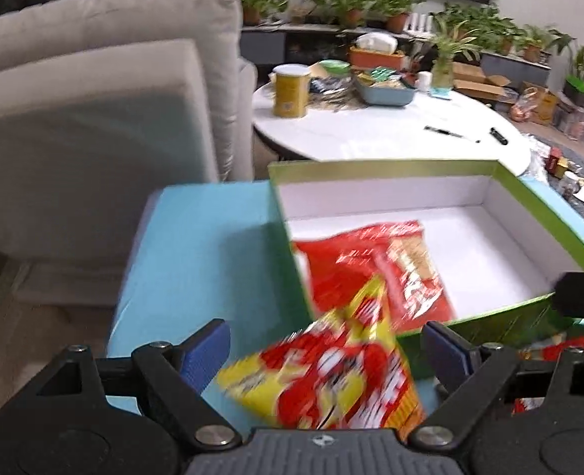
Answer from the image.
(1) Tell me the distance from the camera to pixel (67, 197).
Solution: Depth: 0.46 meters.
(2) Say the depth of pixel (164, 400).
Solution: It's 0.07 meters away.
(3) Does pixel (18, 368) appear closer to the camera than pixel (570, 96) in this picture?
Solution: yes
(4) What is the depth value of pixel (579, 84)?
Solution: 1.92 meters from the camera.
(5) What's the distance from my viewpoint to pixel (501, 103)?
Solution: About 2.13 meters from the camera.
(6) What's the distance to pixel (534, 4) from the camera position?
Solution: Roughly 1.96 meters.
